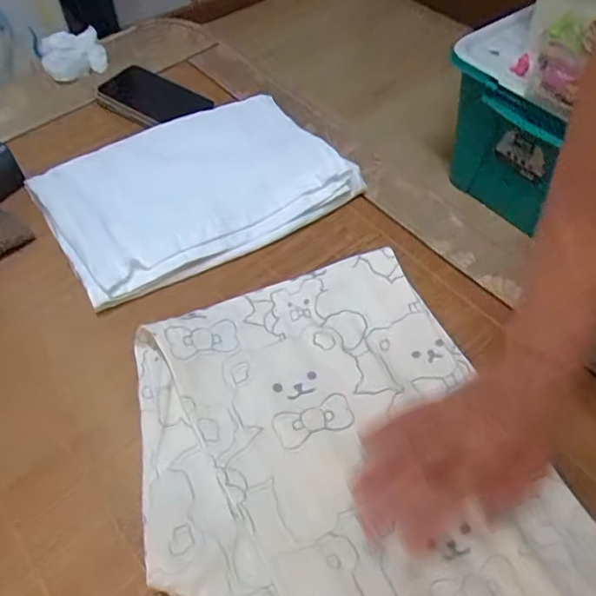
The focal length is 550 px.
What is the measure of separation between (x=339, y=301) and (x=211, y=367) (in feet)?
0.44

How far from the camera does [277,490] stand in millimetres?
410

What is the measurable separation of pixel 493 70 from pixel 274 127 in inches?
27.49

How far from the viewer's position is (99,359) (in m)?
0.49

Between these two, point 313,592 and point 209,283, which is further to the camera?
point 209,283

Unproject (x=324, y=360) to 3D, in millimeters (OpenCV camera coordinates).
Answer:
(23, 54, 477)

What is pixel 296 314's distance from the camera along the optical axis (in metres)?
0.51

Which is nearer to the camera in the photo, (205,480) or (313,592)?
(313,592)

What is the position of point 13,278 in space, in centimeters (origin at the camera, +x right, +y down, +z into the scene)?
(-27.1, -1.9, 52.5)

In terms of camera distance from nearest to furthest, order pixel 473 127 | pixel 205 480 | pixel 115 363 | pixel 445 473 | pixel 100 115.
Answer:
pixel 445 473 → pixel 205 480 → pixel 115 363 → pixel 100 115 → pixel 473 127

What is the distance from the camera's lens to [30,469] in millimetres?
423

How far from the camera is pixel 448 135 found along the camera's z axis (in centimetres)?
164.0

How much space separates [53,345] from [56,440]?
3.43 inches

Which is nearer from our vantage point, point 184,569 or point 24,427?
point 184,569

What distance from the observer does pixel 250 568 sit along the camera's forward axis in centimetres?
38.1

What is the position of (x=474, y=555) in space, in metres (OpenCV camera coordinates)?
(0.123, 0.179, 0.383)

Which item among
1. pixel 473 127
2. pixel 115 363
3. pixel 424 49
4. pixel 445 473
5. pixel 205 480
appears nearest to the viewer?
pixel 445 473

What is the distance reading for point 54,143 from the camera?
665 millimetres

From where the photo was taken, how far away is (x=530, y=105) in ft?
3.07

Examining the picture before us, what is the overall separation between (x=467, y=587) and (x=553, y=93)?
825 mm

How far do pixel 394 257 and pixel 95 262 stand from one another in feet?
0.93

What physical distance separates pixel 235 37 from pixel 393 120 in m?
0.52

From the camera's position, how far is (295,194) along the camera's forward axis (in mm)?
566
